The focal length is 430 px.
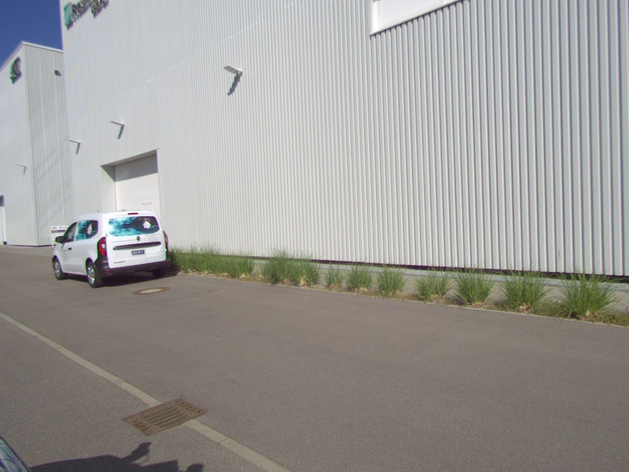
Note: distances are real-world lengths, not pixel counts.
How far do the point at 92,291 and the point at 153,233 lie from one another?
1903 millimetres

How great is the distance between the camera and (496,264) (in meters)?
8.44

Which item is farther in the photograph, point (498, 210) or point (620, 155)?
point (498, 210)

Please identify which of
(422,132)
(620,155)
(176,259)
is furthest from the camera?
(176,259)

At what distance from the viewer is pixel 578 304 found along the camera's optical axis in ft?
17.6

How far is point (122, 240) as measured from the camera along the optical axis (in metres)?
10.5

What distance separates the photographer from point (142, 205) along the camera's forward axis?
69.2 ft

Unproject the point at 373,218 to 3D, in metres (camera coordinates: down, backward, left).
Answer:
(-0.41, -10.54, -1.47)

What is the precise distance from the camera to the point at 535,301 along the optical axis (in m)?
5.74

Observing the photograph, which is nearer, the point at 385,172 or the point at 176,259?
the point at 385,172

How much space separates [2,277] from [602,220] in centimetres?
1769

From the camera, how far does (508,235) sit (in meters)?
8.24

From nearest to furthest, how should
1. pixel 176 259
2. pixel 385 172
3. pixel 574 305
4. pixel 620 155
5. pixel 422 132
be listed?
pixel 574 305 → pixel 620 155 → pixel 422 132 → pixel 385 172 → pixel 176 259

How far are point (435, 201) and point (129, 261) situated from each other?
734 centimetres

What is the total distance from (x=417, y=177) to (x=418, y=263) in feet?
6.13

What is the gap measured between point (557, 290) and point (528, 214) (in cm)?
258

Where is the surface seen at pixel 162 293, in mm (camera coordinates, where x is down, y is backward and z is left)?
(1216, -9684, 3329)

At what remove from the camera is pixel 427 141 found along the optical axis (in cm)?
934

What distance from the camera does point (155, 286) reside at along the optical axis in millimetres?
10753

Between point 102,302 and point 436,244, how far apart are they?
23.1ft

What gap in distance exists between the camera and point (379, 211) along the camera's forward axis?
10395 mm

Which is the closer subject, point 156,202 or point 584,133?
point 584,133

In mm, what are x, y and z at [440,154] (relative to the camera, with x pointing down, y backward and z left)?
(-1694, -9145, -2725)
